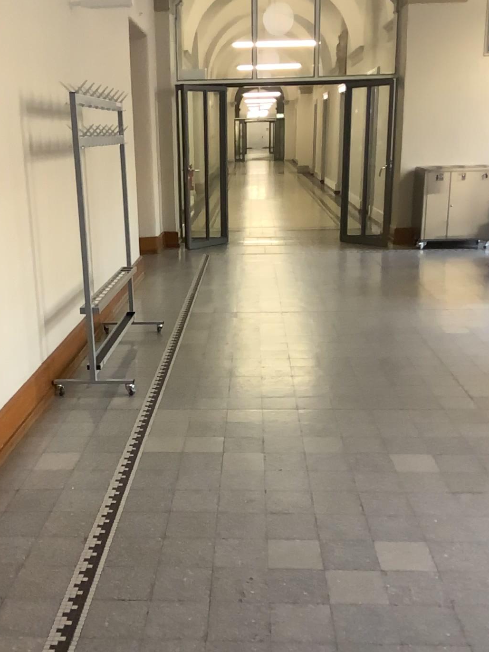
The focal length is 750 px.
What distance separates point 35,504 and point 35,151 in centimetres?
233

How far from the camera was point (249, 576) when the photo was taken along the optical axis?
2.67 metres

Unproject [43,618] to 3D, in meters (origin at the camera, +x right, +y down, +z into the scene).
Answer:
(-0.65, 0.95, 2.41)

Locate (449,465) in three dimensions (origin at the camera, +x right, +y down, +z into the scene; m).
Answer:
(0.94, 0.65, 3.53)

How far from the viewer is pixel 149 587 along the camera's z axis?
2610 millimetres

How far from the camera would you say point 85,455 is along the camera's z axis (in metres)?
3.66

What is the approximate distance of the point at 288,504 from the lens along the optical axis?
3185 millimetres

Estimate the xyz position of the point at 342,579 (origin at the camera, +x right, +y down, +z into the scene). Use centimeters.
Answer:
(34, 89, 265)

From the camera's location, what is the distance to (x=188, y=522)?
9.98 feet

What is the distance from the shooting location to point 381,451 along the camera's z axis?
12.2 feet

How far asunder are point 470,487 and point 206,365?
6.77 ft

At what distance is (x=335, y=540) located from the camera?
2.91m

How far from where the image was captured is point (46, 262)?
475 cm

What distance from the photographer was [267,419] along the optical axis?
410cm

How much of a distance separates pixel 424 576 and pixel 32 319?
8.83 ft
